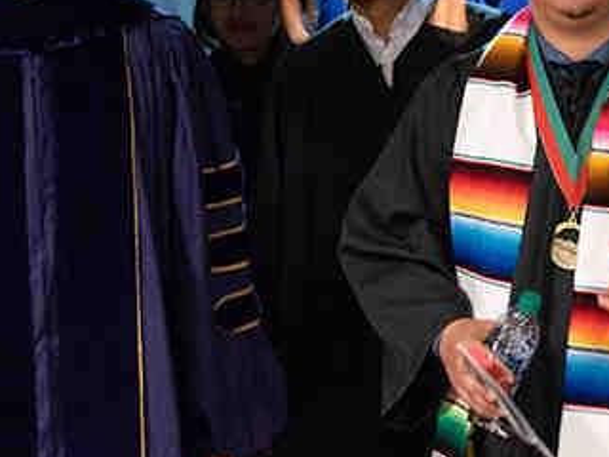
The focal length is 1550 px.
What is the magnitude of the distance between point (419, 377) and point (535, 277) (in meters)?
0.27

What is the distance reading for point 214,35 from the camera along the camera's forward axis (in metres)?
4.17

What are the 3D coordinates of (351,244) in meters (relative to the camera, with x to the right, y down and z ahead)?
(0.08, 0.03, 2.75)

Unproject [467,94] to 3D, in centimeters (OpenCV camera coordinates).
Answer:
(28, -23, 266)

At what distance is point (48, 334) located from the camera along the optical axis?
9.03 ft

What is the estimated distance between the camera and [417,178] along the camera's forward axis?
2720 mm

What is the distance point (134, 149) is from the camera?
9.16ft

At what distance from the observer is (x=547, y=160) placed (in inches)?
101

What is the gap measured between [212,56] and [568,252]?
1.82 metres

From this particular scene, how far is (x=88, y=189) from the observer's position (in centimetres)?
277

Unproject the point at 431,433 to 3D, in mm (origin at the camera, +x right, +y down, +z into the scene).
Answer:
(268, 433, 3308)

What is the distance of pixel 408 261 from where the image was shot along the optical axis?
269cm

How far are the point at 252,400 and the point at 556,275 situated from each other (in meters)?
0.68

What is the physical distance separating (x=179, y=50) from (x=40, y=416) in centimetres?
72

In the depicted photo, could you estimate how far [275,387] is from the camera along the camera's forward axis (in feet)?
9.79

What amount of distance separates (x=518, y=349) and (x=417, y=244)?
0.32m

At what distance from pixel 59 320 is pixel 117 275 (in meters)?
0.13

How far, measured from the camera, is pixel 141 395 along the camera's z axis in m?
2.82
